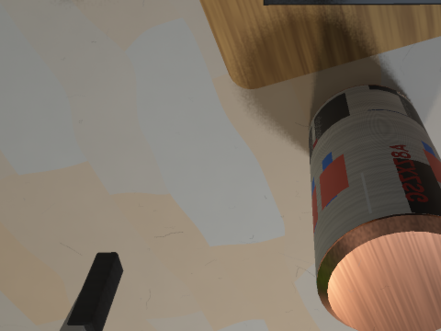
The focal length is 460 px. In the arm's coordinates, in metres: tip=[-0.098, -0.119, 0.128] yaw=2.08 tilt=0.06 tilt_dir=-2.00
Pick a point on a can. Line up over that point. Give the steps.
Can: pixel (384, 215)
Where the gripper would land: (289, 78)
Error right in the image ≈ 0.034 m
Error up in the image ≈ -0.004 m
Image right, in the arm's axes = (cos(yaw), sin(yaw)) = (cos(2.08), sin(2.08)) = (-0.487, 0.873)
Image up, in the arm's axes = (-sin(yaw), cos(yaw)) = (-0.873, -0.487)
Move = error right * image right + error up * image up = 0.034 * (-0.487, 0.873) + (-0.004) * (-0.873, -0.487) = (-0.013, 0.032) m
Target = tip + move = (-0.098, -0.119) + (-0.013, 0.032) = (-0.111, -0.087) m
Distance to move = sqrt((-0.013)^2 + 0.032^2) = 0.035 m
Lined up already (within 0.02 m)? 0.035 >= 0.02, so no
